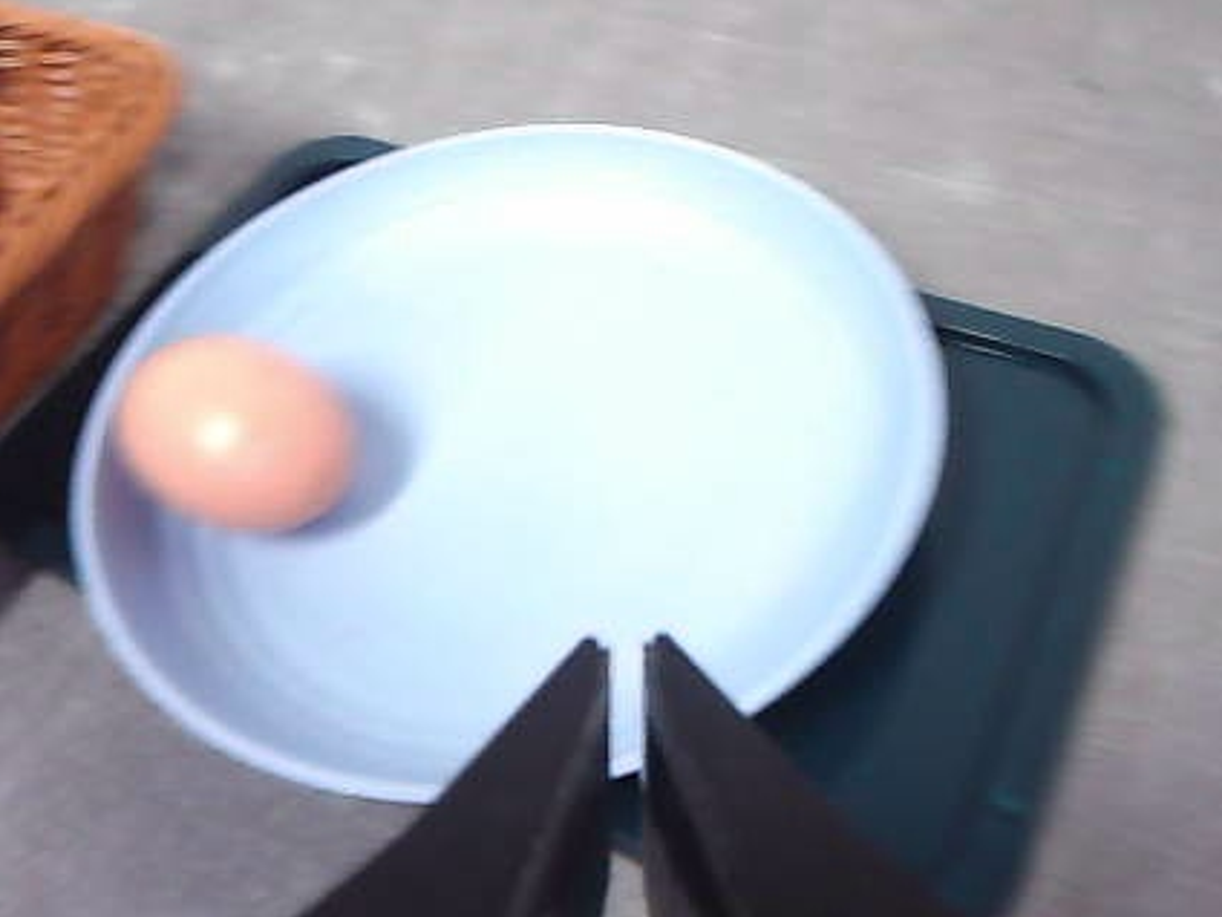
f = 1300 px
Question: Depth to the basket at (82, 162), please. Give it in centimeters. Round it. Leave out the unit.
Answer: 33

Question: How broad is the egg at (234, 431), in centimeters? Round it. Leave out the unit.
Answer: 5

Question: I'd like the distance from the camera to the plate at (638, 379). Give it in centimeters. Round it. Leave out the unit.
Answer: 33

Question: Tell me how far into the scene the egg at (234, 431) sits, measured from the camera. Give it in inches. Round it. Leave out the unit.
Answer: 11

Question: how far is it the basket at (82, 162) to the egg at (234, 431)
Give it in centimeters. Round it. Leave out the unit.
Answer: 9

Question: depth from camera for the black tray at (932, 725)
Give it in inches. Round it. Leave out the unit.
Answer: 11

